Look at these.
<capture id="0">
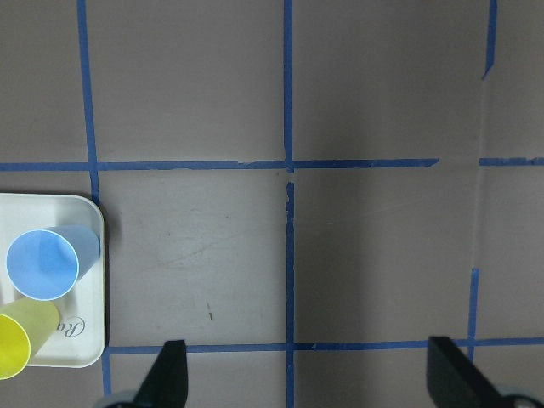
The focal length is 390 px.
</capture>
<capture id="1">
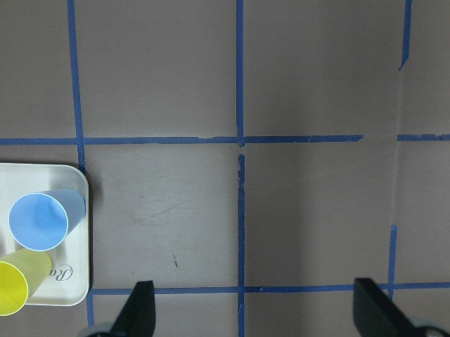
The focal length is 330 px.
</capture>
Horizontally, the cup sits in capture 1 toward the left.
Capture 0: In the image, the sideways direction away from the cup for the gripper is right.
